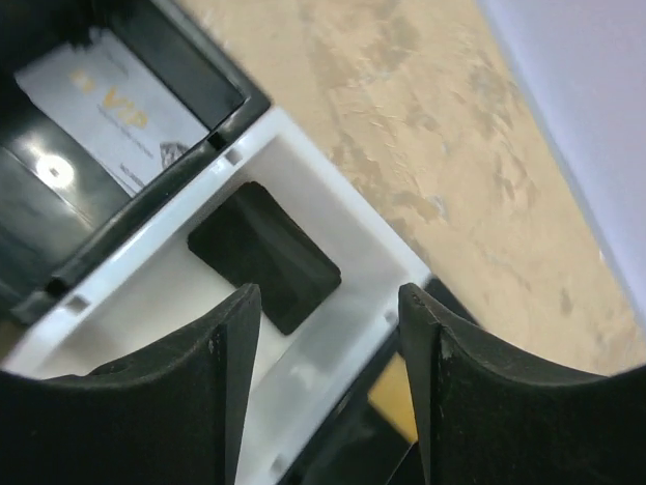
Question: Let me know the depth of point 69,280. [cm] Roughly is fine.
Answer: 16

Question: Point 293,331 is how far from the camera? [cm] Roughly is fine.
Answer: 26

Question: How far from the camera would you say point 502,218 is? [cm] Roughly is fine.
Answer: 34

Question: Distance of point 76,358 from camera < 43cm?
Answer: Yes

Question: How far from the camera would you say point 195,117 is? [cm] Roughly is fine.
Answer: 25

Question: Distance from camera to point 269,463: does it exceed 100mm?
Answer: Yes

